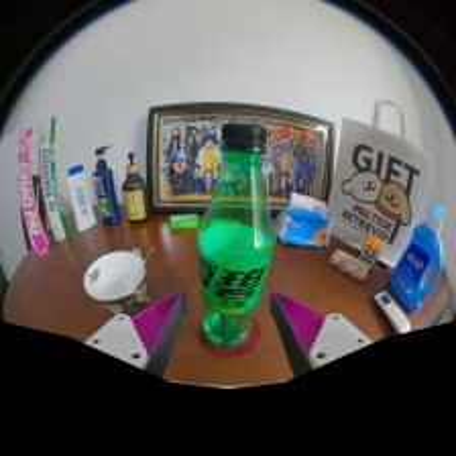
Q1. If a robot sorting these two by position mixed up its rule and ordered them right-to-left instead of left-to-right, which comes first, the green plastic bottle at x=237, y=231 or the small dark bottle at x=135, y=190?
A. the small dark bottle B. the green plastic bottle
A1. B

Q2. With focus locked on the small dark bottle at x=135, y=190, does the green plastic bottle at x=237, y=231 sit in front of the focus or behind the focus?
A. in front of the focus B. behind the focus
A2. A

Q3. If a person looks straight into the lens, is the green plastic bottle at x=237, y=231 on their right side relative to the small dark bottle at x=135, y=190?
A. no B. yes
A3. A

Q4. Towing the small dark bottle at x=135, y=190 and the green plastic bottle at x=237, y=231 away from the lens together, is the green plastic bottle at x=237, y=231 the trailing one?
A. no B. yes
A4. B

